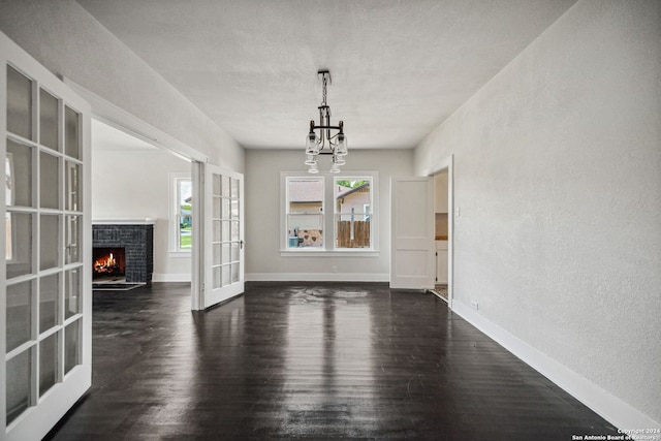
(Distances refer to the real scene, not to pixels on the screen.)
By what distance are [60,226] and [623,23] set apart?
3.55 meters

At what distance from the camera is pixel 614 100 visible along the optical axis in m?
2.01

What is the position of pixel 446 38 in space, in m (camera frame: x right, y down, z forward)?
(0.93, -1.45, 2.67)

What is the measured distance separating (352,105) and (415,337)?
9.34 ft

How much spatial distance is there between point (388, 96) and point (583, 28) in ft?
6.51

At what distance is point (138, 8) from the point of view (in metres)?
2.30

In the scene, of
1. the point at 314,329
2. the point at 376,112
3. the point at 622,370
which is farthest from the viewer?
the point at 376,112

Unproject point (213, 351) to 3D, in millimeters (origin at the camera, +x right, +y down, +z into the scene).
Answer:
(-1108, 1240, 3160)

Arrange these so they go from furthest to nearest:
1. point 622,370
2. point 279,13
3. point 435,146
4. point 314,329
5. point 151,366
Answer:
point 435,146 → point 314,329 → point 151,366 → point 279,13 → point 622,370

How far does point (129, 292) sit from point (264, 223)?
270 cm

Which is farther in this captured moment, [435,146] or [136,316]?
[435,146]

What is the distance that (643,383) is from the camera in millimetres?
1831

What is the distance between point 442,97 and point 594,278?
263 cm

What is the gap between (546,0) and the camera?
222 cm

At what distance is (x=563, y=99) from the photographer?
2430 mm

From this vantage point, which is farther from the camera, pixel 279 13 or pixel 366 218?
pixel 366 218

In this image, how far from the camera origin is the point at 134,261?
6734 mm

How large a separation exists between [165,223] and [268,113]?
12.8 ft

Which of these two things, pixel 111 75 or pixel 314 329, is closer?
pixel 111 75

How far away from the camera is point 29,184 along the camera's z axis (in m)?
1.80

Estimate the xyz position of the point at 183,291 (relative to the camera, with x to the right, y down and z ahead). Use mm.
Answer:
(-2616, 1267, 5941)

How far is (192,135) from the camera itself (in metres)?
4.27

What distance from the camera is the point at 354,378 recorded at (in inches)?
103
